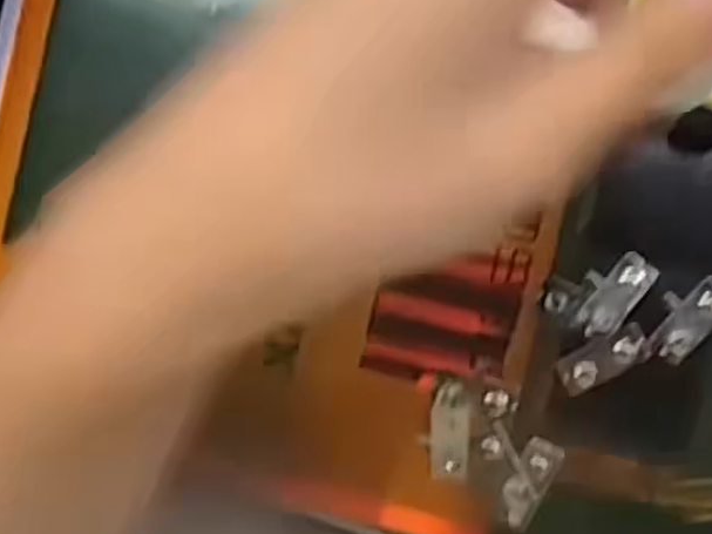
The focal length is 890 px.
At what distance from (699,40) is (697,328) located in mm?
144

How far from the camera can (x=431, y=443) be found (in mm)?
291

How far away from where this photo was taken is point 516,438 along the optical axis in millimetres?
293

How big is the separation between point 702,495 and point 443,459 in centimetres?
8.5

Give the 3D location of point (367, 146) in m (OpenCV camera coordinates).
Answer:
(0.002, -0.021, 0.158)

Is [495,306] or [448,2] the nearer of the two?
[448,2]

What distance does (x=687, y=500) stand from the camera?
0.276m

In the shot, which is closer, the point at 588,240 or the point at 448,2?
the point at 448,2

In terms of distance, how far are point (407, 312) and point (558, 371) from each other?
0.055 meters

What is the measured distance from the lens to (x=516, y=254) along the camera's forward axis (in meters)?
0.292

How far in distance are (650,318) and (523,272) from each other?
1.75 inches

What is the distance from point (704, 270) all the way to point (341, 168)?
0.542 feet

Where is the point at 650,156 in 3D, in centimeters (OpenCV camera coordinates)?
(9.6, -3.6, 28.1)

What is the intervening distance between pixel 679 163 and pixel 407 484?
0.139m

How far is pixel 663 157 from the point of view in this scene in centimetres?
28.0

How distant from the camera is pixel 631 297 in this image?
0.282m

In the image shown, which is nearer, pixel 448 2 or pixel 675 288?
pixel 448 2

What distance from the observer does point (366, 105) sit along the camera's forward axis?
0.157 m

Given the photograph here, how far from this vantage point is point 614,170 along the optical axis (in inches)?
11.17

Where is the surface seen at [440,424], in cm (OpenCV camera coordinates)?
(2.8, 5.2, 28.9)

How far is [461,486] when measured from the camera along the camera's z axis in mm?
293
